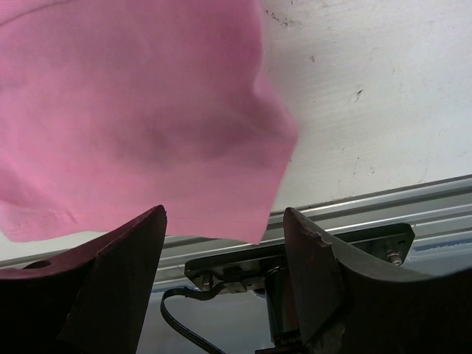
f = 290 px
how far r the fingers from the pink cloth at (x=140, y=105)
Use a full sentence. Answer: The gap from the gripper tips to the pink cloth is around 66 millimeters.
